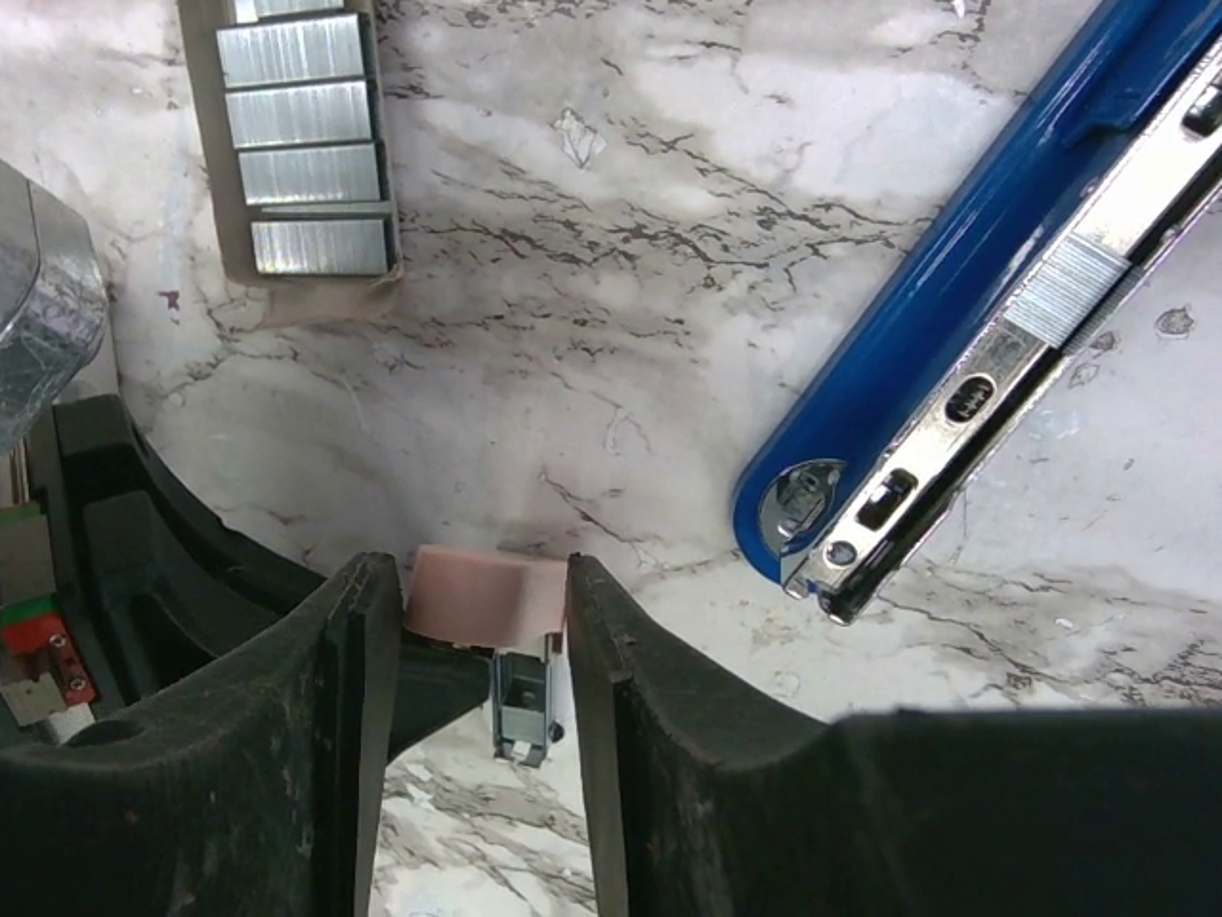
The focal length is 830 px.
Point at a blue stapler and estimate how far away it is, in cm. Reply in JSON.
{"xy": [1169, 100], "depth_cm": 12.1}
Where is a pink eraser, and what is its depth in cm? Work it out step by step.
Position in the image: (484, 593)
Endpoints: (481, 646), (491, 553)
Size in pixels = √((491 - 481)² + (646 - 553)²) = 94 px
Actual size ≈ 1.9 cm
Depth = focal length · actual size / size in pixels = 830 · 1.9 / 94 = 16.8 cm
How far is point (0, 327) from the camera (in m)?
0.089
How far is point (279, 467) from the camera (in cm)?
22.9
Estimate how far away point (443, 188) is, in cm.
18.6
